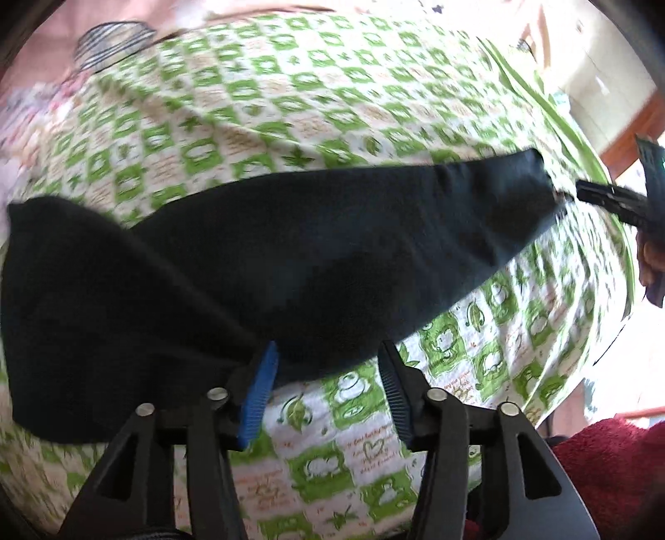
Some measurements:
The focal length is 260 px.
### How far is pixel [354, 141] from me, looking through this camera?
A) 5 cm
B) 23 cm
C) 11 cm
B

### is pixel [239, 154] nearer to camera compared to pixel [315, 427]
A) No
B) Yes
A

### please estimate depth for pixel [163, 141]
A) 49 cm
B) 31 cm
C) 20 cm
D) 75 cm
C

### As seen in the photo, which lies farther from the camera: pixel [425, 322] or pixel [505, 172]?
A) pixel [505, 172]
B) pixel [425, 322]
A

### Tell me how far into the scene pixel [486, 247] sits, measured from the camera.
A) 37 cm
B) 21 cm
B

